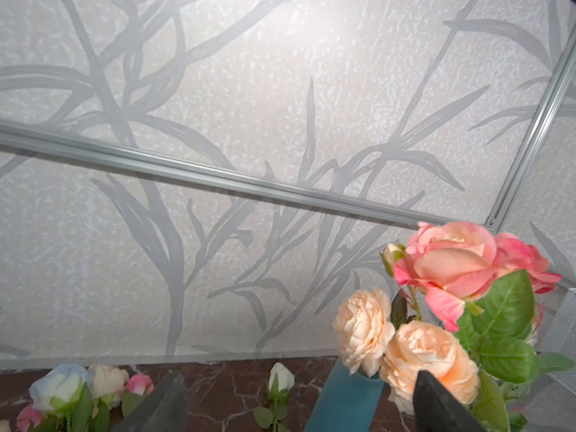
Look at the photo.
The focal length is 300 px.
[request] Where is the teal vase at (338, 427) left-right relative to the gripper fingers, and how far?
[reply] 63 mm to the right.
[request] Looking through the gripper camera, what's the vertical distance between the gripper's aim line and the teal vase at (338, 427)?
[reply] Move 383 mm down.
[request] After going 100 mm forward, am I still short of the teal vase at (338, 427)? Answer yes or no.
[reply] yes
